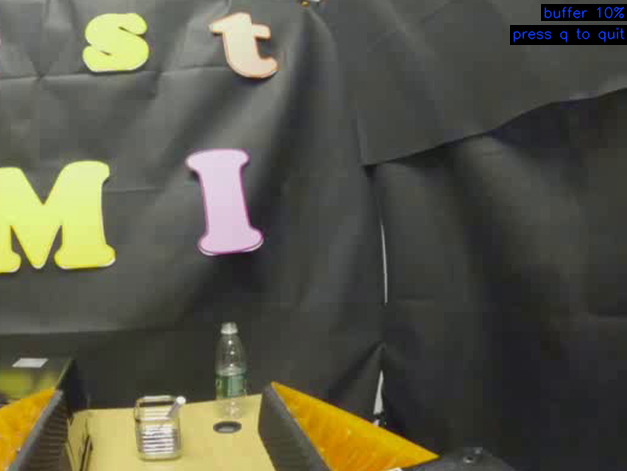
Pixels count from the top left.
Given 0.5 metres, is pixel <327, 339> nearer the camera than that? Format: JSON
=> {"result": false}
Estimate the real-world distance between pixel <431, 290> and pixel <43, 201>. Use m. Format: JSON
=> {"result_m": 0.984}
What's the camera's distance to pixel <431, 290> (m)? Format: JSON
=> {"result_m": 0.928}
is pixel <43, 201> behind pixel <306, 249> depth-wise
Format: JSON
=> {"result": false}
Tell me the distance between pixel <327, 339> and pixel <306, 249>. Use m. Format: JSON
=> {"result_m": 0.272}
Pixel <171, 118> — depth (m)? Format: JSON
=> {"result_m": 0.944}
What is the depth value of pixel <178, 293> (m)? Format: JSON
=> {"result_m": 0.870}
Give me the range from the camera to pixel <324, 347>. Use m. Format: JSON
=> {"result_m": 0.995}
